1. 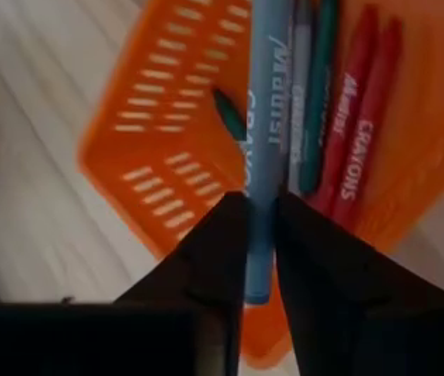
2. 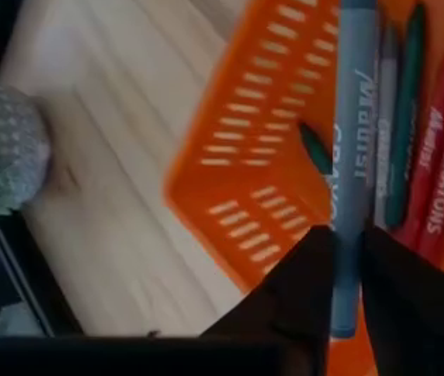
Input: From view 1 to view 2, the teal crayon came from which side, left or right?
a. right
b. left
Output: b
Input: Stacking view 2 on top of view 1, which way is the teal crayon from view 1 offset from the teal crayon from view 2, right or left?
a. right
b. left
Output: b
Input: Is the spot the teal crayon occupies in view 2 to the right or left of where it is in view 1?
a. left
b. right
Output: b
